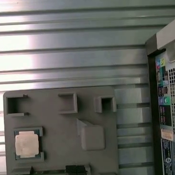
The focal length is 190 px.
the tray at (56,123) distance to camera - 14.2 in.
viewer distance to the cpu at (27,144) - 13.2 in.
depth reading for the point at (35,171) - 13.5 in.
